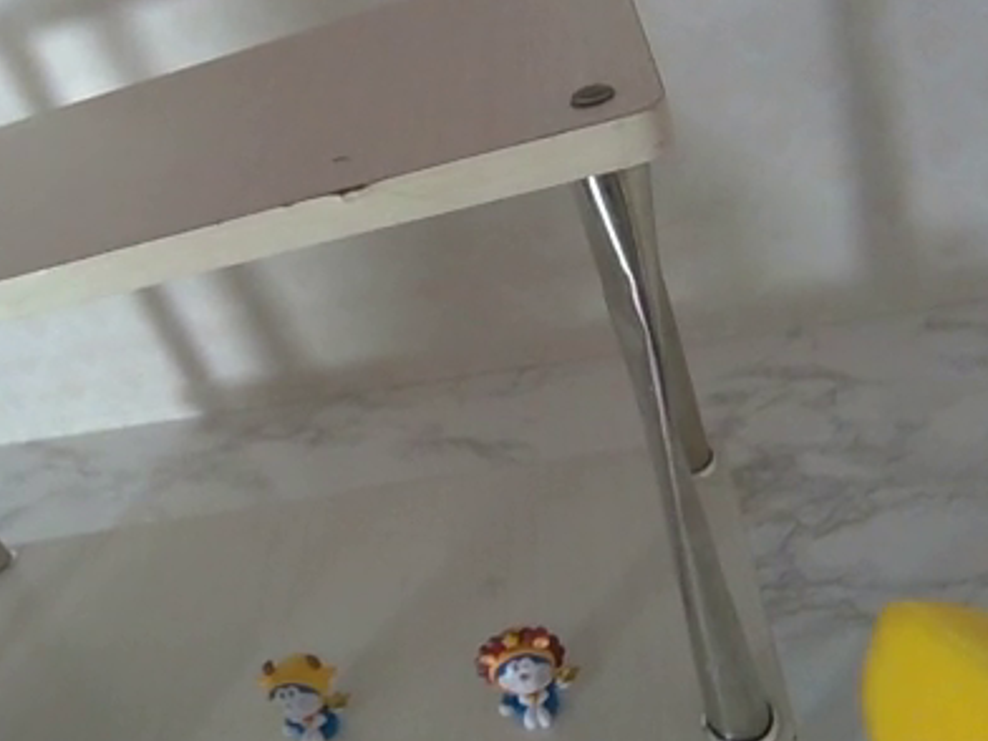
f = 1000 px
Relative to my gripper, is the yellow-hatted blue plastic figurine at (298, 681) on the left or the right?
left
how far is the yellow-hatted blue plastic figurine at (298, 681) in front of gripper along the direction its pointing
26 cm
